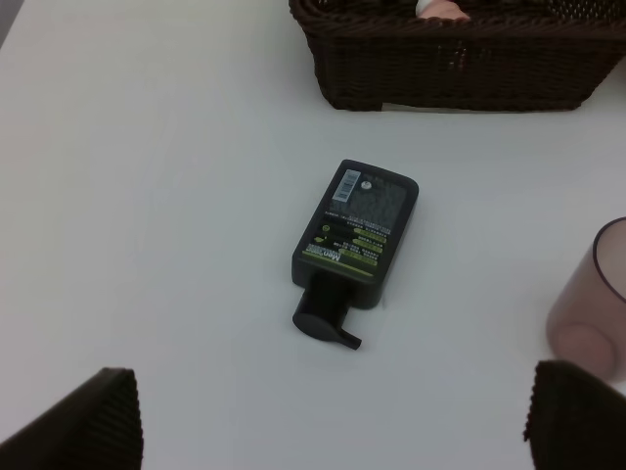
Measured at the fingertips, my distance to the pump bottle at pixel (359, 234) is 0.288 m.
